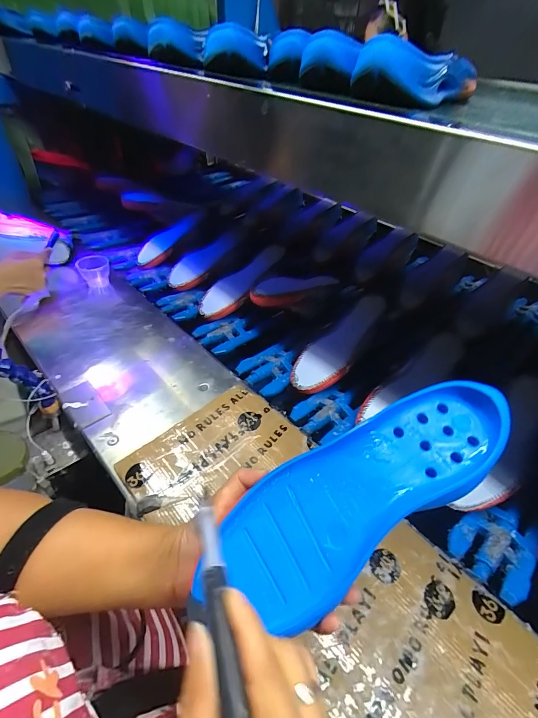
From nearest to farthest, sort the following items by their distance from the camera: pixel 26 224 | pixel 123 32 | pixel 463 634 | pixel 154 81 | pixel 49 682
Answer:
pixel 49 682 → pixel 463 634 → pixel 154 81 → pixel 123 32 → pixel 26 224

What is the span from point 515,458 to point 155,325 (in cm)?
63.6

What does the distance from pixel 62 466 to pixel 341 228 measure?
3.020 ft

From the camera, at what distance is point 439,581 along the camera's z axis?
37.8cm

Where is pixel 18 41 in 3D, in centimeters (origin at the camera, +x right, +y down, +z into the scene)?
(-51.6, -65.5, 71.2)

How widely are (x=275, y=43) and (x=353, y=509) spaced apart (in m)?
0.571

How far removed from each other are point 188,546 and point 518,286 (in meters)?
0.949

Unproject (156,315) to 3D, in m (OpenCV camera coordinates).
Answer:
(-0.227, -0.088, 0.699)

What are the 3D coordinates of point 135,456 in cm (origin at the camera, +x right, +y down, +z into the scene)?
(-17.9, 13.1, 46.2)

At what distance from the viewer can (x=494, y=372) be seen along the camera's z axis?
69.3 centimetres

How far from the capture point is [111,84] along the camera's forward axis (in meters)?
0.562

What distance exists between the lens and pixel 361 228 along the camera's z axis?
1025 millimetres

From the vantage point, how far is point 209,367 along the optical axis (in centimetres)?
59.7

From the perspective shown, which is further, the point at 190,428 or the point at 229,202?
the point at 229,202

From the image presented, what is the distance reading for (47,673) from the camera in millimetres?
179

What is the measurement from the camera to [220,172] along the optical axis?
142.9cm

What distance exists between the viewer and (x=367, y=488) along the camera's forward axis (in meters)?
0.273

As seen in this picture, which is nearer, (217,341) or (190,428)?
(190,428)

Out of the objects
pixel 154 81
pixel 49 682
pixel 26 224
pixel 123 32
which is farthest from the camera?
pixel 26 224

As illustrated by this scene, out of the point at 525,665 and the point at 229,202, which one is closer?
the point at 525,665

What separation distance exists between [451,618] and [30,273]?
81.6 centimetres

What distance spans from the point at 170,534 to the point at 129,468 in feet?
0.616

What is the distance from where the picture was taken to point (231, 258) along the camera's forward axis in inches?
33.52
